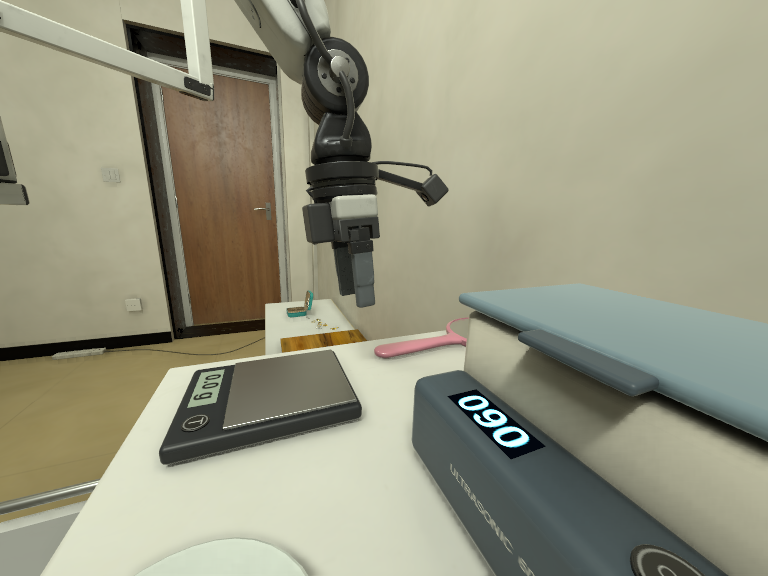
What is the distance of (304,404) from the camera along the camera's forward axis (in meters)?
0.23

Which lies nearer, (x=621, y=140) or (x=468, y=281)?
(x=621, y=140)

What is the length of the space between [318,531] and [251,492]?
0.05 meters

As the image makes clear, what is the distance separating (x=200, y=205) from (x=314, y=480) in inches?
107.89

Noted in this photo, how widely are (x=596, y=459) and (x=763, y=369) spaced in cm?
6.7

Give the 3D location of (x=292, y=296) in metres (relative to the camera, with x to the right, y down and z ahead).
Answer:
(-0.790, 0.073, 2.465)

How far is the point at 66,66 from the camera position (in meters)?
1.67

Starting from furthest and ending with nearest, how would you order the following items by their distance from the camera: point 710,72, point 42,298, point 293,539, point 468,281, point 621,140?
point 42,298, point 468,281, point 621,140, point 710,72, point 293,539

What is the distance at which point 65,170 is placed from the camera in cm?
176.8

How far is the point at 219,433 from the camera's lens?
0.20 m

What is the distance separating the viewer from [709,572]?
8.8 centimetres

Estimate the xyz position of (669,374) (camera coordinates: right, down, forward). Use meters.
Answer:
(0.099, 0.030, 0.099)

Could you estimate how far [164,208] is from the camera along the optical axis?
216.0 centimetres

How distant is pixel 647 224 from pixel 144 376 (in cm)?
232.0

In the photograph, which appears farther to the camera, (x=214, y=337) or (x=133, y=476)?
(x=214, y=337)

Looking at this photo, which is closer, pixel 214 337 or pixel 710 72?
pixel 710 72

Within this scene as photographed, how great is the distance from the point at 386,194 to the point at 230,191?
2.01 m

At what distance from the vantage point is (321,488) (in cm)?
17.9

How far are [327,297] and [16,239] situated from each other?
1914 mm

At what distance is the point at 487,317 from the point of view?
0.19m

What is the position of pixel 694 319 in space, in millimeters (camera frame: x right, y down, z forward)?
(173, 18, 159)

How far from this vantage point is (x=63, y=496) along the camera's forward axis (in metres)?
0.26

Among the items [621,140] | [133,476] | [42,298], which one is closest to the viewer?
[133,476]
